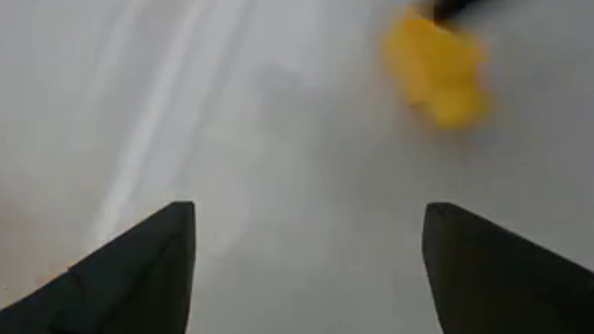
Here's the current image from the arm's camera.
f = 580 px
Q1. Along the viewing direction, how far away is point (x=287, y=276) in centimeters?
A1. 27.4

Q2. At what distance from the camera does point (x=120, y=206) appear in centimeters?
A2. 27.1

Q3. Estimate the camera's range to point (x=244, y=157). Measure in centimeters.
A3. 28.2

Q4. Tell me the distance from the viewpoint to point (x=413, y=43). Measure in centimeters.
A4. 29.4

Q5. How far does point (x=68, y=178) lie from the point of view of this shot in centimeters?
A5. 27.1

Q6. Tell me the distance from the viewpoint to point (x=16, y=155). Measure in centimeters.
A6. 27.0

Q7. How far from the camera would you say point (x=335, y=228) is in centimeters?
A7. 28.1

